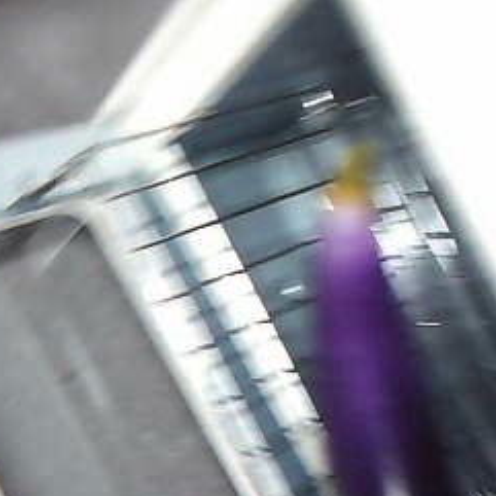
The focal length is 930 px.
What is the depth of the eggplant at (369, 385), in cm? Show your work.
Physical size ≈ 4.4 cm
Edge pixels: (320, 397), (420, 373)
Size in the image = √((420 - 320)² + (397 - 373)²) = 103 px
Depth = focal length · physical size / size in the image = 930 · 4.4 / 103 = 39.7 cm
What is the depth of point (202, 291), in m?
0.415
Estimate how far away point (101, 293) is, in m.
0.431
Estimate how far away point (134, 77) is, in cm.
38.7
